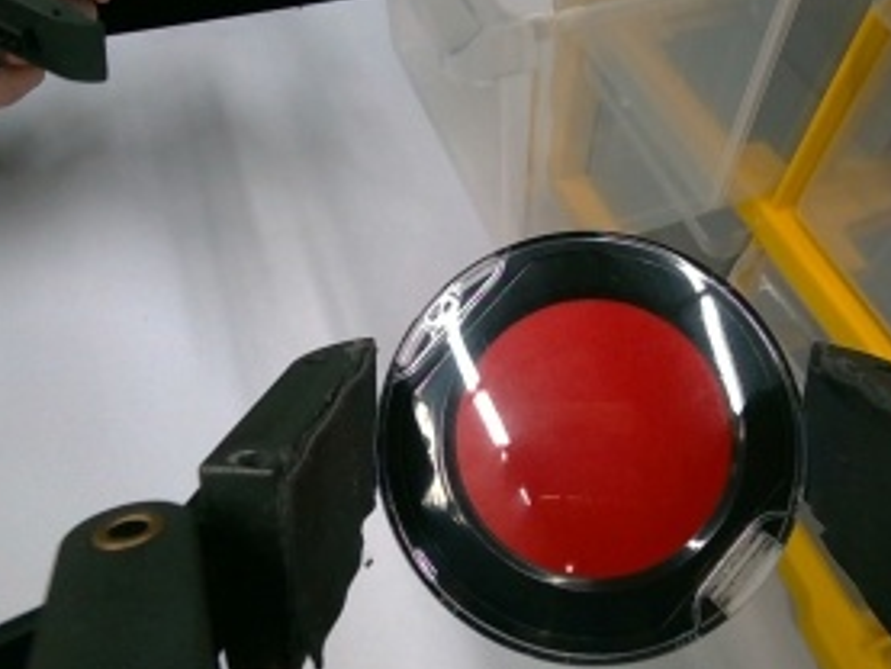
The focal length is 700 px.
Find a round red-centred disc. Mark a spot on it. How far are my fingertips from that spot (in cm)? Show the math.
Where the fingertips would meet: pixel (575, 375), depth ≈ 11.2 cm
Round red-centred disc: pixel (593, 422), depth ≈ 8.6 cm
Forward = object depth − fingertip depth = 8.6 − 11.2 = -2.6 cm
Right of the fingertips ≈ 0.0 cm
Down from the fingertips ≈ 0.4 cm
Distance = √(forward² + right² + down²) = √((-2.6)² + 0.0² + 0.4²) = 2.6 cm
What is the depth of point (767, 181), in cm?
21.5
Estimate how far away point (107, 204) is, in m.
0.357
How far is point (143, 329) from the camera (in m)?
0.318
